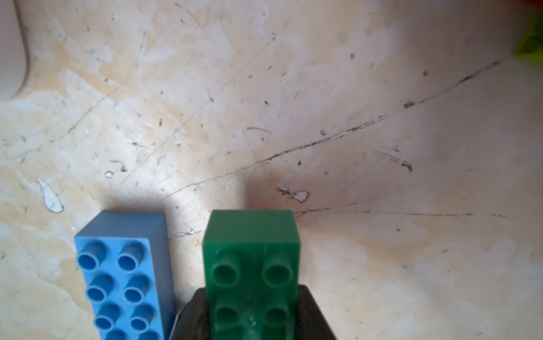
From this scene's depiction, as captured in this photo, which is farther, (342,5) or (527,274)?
(527,274)

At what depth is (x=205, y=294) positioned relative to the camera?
0.275ft

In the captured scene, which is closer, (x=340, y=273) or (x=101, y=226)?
(x=101, y=226)

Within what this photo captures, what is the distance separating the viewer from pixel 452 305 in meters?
0.14

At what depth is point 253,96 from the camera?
0.10 metres

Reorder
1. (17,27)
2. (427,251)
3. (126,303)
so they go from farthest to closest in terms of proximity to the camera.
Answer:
(427,251), (126,303), (17,27)

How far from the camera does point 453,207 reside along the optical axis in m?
0.12

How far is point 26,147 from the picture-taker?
95 millimetres

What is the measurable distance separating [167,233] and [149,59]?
2.92 inches

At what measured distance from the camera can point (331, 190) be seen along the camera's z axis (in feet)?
0.38

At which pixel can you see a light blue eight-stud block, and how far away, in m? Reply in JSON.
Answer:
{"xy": [123, 280], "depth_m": 0.099}

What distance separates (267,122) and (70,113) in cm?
8.3

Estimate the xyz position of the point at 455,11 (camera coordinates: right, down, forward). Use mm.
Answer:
(67, -54, 96)

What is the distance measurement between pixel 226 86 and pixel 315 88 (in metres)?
0.04

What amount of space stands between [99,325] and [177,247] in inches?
1.76

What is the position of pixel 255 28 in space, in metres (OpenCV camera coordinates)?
(-0.007, -0.049, 0.090)

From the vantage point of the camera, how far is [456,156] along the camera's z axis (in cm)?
11.5

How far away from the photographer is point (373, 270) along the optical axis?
0.13 m
